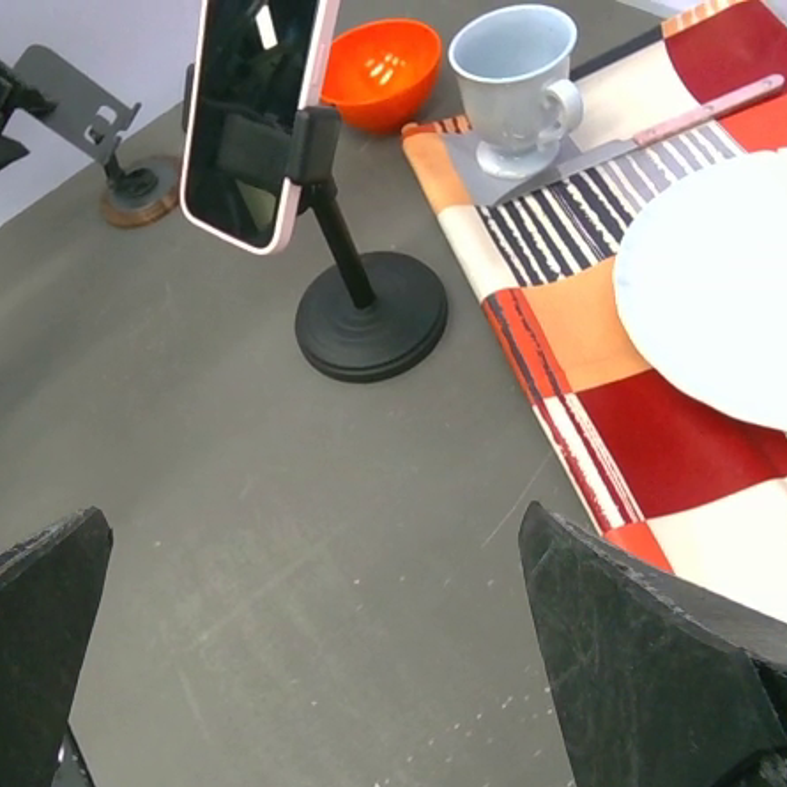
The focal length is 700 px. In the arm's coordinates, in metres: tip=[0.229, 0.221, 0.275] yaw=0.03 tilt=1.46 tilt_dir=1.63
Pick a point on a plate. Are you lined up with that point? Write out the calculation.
Plate: at (754, 273)
Going straight down, the gripper lands at: (442, 734)
Offset right in the picture ≈ 0.222 m
Offset up in the picture ≈ 0.252 m
Picture right, in the arm's axes = (cos(yaw), sin(yaw)) = (cos(0.03), sin(0.03)) = (1.000, 0.030)
Picture up, in the arm's axes = (-sin(yaw), cos(yaw)) = (-0.030, 1.000)
Move = offset right · picture right + offset up · picture up = 0.222 · (1.000, 0.030) + 0.252 · (-0.030, 1.000) = (0.214, 0.259) m
Goal = tip + move = (0.229, 0.221) + (0.214, 0.259) = (0.443, 0.480) m
Length of the move = √(0.214² + 0.259²) = 0.336 m
Lined up (within 0.02 m)? 0.336 ≥ 0.02, so no
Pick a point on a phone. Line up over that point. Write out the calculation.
Phone: at (264, 48)
Going straight down, the gripper lands at: (442, 734)
Offset right in the picture ≈ -0.035 m
Offset up in the picture ≈ 0.261 m
Picture right, in the arm's axes = (cos(yaw), sin(yaw)) = (cos(0.03), sin(0.03)) = (1.000, 0.030)
Picture up, in the arm's axes = (-sin(yaw), cos(yaw)) = (-0.030, 1.000)
Move = offset right · picture right + offset up · picture up = -0.035 · (1.000, 0.030) + 0.261 · (-0.030, 1.000) = (-0.043, 0.260) m
Goal = tip + move = (0.229, 0.221) + (-0.043, 0.260) = (0.186, 0.481) m
Length of the move = √((-0.043)² + 0.260²) = 0.264 m
Already lined up (within 0.02 m)? 0.264 ≥ 0.02, so no
